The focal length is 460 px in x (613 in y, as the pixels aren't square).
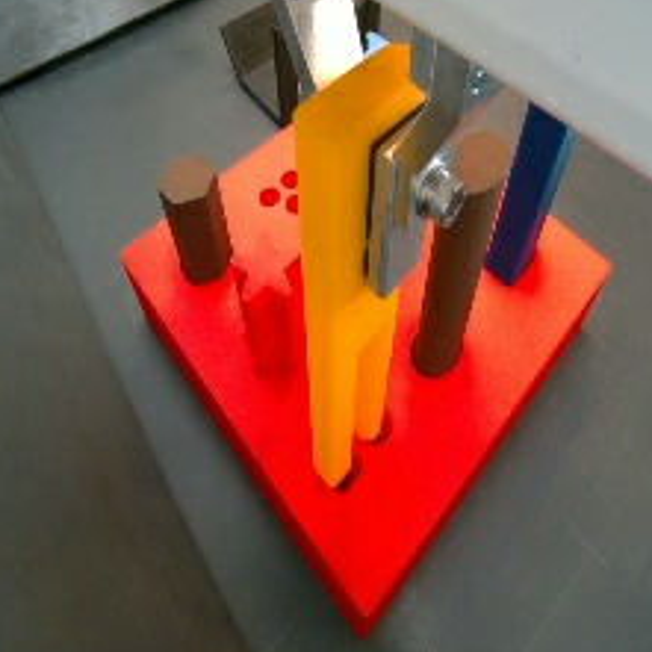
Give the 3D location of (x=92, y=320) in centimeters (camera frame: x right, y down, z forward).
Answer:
(-16.7, -0.3, 33.5)

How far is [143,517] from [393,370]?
15.0 cm

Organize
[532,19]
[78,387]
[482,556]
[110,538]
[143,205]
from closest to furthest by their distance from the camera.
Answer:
[532,19] → [110,538] → [482,556] → [78,387] → [143,205]

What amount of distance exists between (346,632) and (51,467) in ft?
0.544

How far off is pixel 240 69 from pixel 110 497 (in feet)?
1.145

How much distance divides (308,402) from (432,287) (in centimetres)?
8.3

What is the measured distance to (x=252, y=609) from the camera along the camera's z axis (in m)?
0.252

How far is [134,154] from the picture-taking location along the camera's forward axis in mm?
433

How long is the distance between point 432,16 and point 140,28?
0.555 m

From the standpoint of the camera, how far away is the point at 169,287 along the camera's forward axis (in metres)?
0.293

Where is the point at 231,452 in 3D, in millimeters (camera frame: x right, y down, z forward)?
(-60, 61, 295)

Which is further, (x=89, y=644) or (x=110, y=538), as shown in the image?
(x=110, y=538)

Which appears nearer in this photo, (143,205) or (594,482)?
(594,482)

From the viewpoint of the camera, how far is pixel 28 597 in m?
0.187

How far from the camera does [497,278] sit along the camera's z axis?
289mm

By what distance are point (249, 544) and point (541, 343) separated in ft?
0.630

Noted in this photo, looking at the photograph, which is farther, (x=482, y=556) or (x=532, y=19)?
(x=482, y=556)

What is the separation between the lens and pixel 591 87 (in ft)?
0.226

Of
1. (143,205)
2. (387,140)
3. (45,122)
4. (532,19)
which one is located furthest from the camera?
(45,122)

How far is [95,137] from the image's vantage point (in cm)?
44.7

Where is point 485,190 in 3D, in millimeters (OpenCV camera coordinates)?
(62, -39, 178)

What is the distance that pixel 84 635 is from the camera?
19.2cm

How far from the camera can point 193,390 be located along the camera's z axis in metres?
0.316
